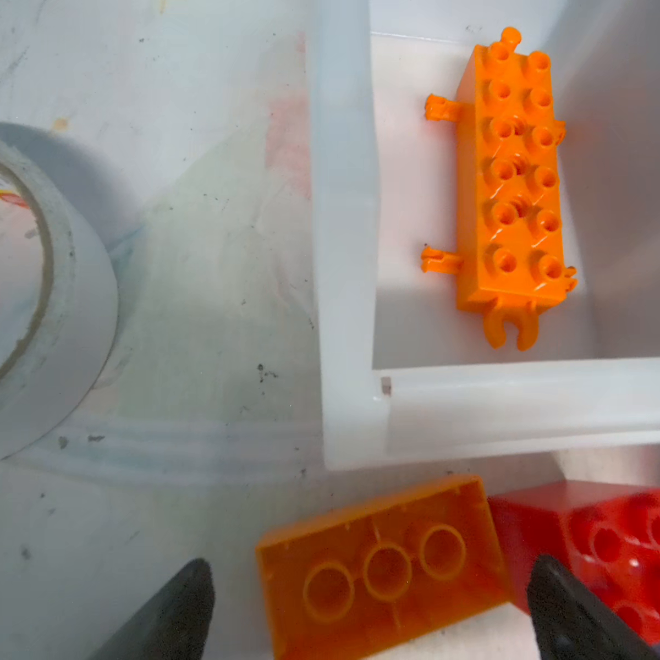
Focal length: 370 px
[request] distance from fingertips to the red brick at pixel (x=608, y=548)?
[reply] 6.0 cm.
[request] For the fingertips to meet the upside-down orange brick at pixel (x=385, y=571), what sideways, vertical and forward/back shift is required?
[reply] Right: 0.4 cm, down: 0.8 cm and forward: 0.3 cm.
